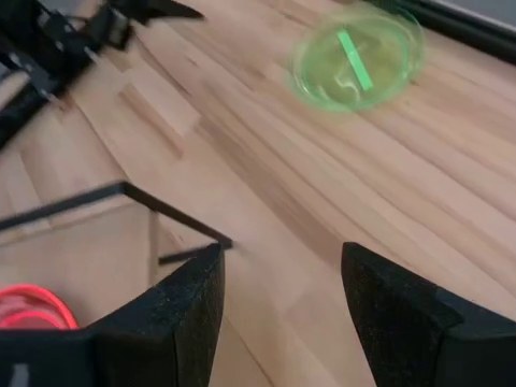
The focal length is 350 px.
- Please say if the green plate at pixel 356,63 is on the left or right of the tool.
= right
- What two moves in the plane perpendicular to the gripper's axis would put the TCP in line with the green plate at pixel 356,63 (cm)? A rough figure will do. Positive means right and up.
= (11, 6)
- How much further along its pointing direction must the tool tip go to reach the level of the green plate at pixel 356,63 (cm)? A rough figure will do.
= 36
